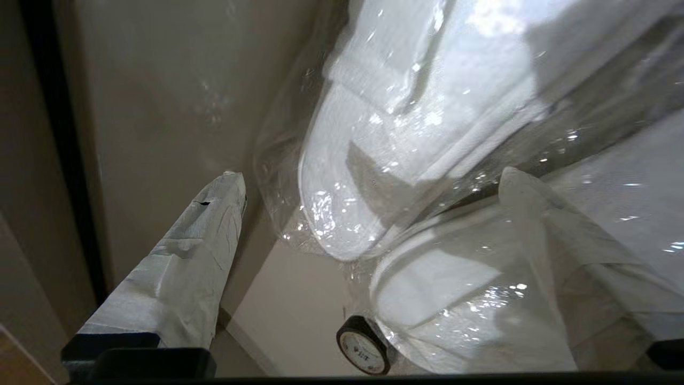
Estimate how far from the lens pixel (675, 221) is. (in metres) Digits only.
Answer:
0.152
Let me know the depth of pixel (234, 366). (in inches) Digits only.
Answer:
23.4
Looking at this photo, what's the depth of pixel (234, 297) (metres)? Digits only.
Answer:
0.530
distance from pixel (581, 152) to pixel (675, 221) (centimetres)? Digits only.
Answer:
4.8
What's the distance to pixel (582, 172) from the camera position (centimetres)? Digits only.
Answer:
16.7
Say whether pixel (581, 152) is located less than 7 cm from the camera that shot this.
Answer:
no
